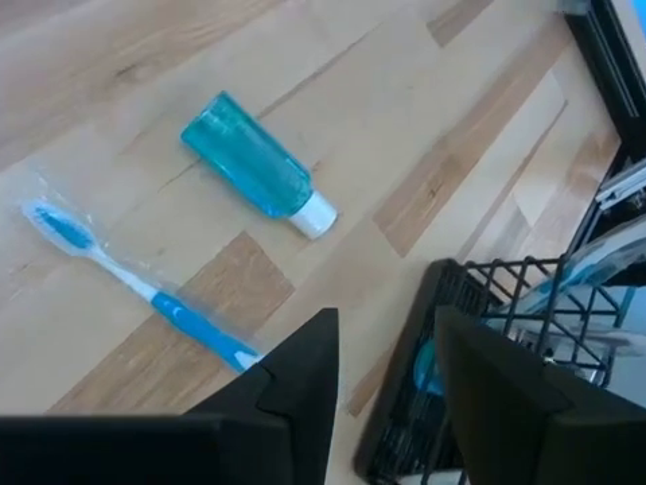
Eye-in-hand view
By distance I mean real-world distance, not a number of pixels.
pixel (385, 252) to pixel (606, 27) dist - 16.5 inches
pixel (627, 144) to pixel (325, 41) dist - 16.6 inches
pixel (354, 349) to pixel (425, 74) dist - 8.5 inches
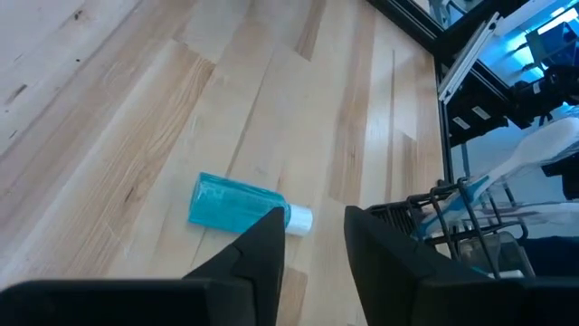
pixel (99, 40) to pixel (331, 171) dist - 8.7 inches
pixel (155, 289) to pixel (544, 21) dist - 204.0 inches
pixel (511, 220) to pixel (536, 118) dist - 20.6 inches
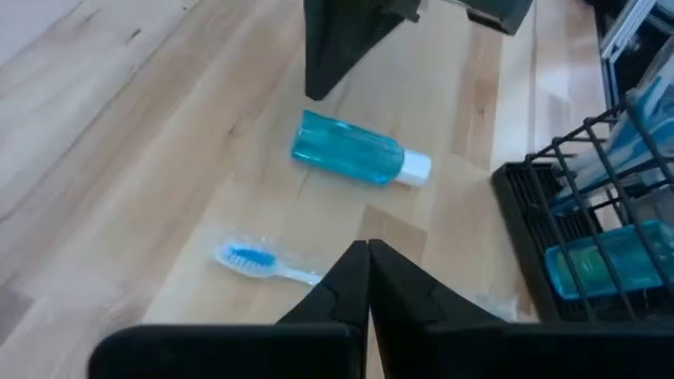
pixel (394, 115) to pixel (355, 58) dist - 2.6 inches
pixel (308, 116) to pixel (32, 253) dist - 6.1 inches
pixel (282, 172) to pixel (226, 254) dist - 2.6 inches
